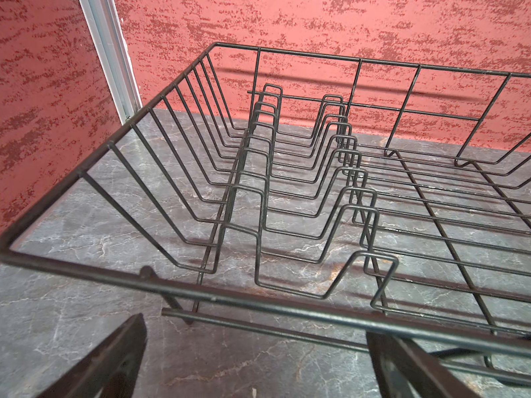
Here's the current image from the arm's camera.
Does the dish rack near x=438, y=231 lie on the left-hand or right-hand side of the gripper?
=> right
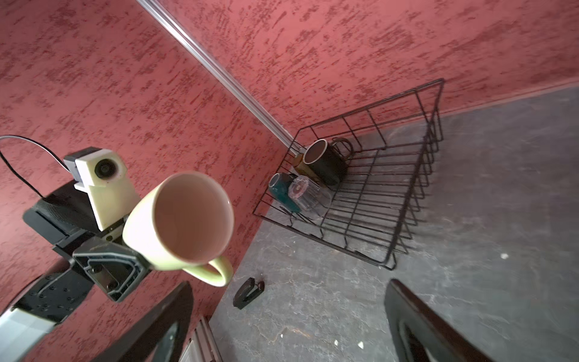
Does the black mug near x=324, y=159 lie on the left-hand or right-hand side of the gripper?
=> right
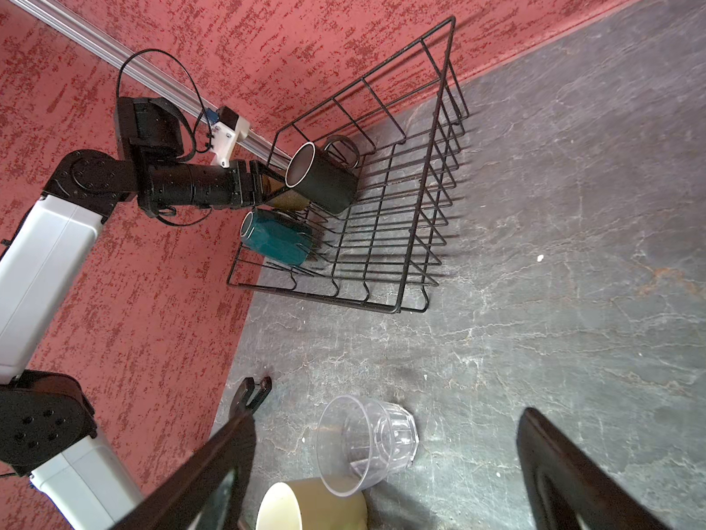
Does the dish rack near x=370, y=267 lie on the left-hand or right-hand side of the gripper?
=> left
